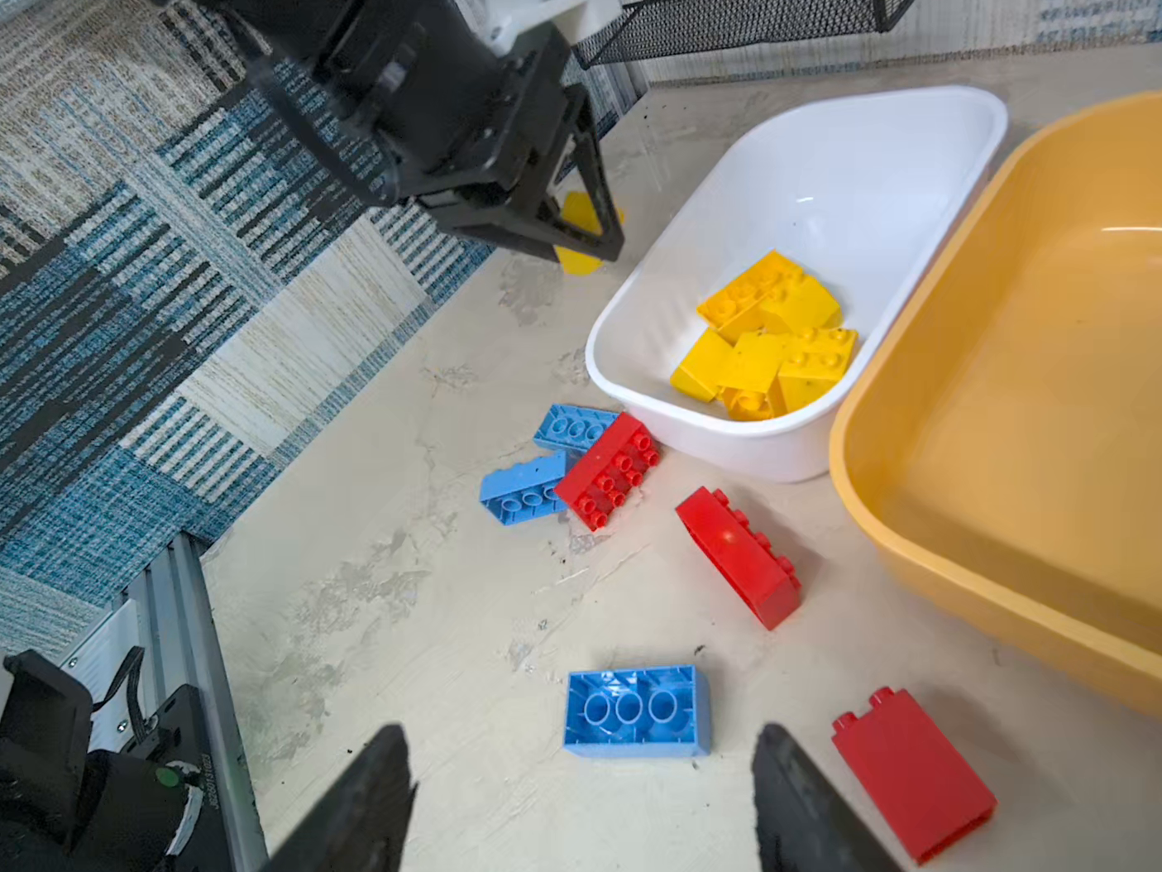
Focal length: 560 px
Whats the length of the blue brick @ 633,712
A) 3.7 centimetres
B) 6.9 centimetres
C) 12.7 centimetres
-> B
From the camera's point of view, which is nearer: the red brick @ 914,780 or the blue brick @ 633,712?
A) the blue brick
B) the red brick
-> B
